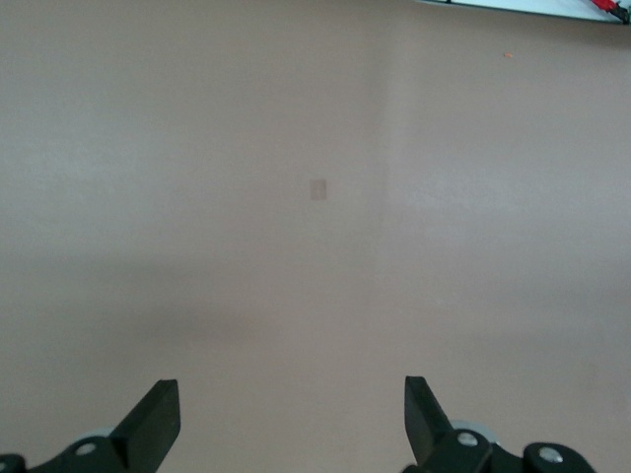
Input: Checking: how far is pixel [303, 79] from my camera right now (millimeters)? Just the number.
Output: 533
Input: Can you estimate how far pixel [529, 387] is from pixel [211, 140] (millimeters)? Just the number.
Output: 601
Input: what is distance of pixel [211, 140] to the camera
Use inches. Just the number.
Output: 21.0
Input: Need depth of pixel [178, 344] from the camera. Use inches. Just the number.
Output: 21.8
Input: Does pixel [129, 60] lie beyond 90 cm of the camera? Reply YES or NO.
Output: NO.
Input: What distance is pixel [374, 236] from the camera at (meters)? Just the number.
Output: 0.555
